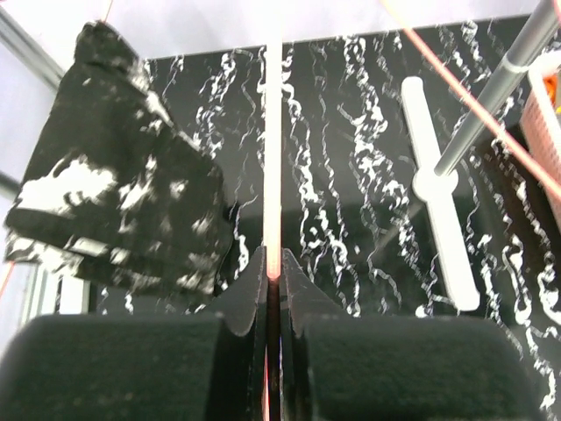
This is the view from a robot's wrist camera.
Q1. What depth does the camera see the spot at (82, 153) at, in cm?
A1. 30.0

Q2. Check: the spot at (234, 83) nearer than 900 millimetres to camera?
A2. yes

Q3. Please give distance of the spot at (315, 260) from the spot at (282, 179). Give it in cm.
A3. 14.0

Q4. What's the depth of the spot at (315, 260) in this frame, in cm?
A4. 50.1

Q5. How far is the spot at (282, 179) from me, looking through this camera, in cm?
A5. 55.0

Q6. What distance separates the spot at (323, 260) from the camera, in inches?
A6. 19.7

